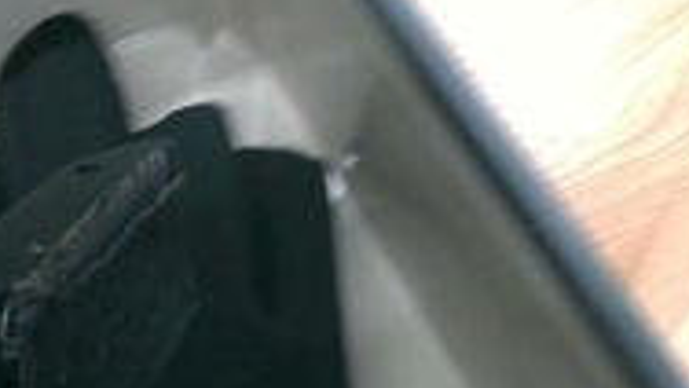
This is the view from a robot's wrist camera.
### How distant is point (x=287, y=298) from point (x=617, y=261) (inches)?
3.6 inches.

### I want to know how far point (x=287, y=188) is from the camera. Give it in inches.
8.9 inches.

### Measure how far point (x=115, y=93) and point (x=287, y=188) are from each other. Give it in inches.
2.1 inches.

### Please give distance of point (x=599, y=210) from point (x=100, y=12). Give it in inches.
6.0 inches.

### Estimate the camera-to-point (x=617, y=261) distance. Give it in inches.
8.4 inches.

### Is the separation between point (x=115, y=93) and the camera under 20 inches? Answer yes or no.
Yes.

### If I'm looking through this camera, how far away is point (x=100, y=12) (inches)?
9.3 inches.

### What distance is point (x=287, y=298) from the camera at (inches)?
8.4 inches.

